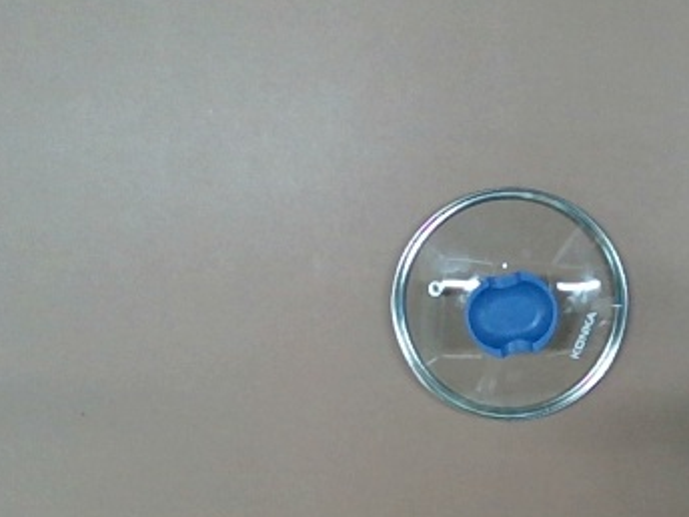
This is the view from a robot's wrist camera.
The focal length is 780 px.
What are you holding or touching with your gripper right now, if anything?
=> I can't see my gripper holding or touching anything.
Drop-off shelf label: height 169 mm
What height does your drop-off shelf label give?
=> The label gives a height of 169 mm.
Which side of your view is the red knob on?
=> The knob is blue, on the right.
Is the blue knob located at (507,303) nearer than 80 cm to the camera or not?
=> yes
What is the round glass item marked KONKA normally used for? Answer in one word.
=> Covering
